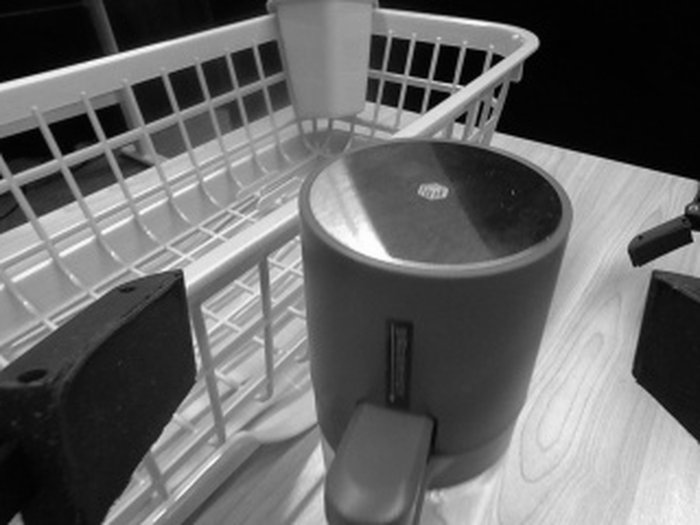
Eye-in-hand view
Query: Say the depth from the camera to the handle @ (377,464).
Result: Maybe 91 mm.
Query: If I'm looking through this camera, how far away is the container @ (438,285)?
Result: Its depth is about 81 mm.
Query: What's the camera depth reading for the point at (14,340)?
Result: Roughly 283 mm.
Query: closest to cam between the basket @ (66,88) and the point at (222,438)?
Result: The point at (222,438) is closest.
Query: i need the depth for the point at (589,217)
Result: The point at (589,217) sits about 424 mm away.
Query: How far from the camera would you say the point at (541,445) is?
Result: Estimated at 254 mm.
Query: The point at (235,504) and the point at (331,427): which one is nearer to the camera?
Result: Looks like the point at (331,427).
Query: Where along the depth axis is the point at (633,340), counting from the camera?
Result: That's 309 mm.
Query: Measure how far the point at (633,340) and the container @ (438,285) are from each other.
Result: Estimated: 291 mm.
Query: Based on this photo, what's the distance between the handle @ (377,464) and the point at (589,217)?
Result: About 404 mm, straight-line.
